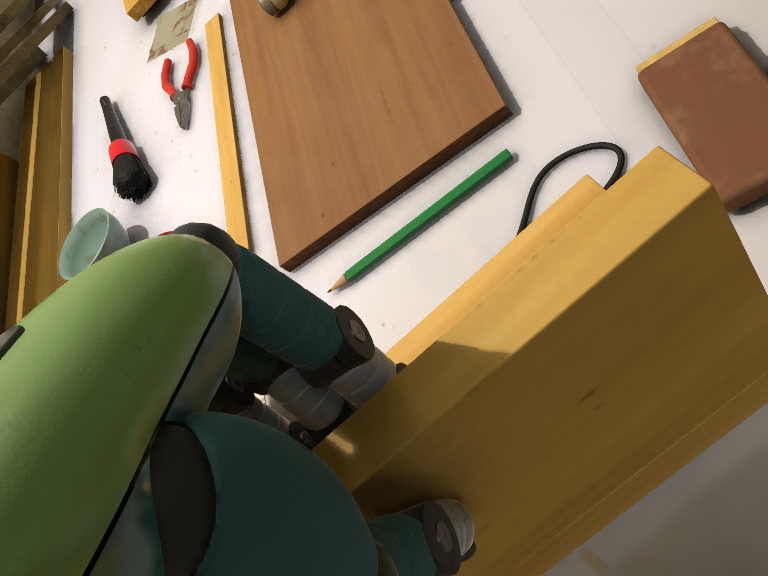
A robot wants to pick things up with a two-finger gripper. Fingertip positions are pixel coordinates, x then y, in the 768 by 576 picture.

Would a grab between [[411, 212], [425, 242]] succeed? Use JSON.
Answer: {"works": true}

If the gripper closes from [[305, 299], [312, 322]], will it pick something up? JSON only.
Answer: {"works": false, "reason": "misses"}

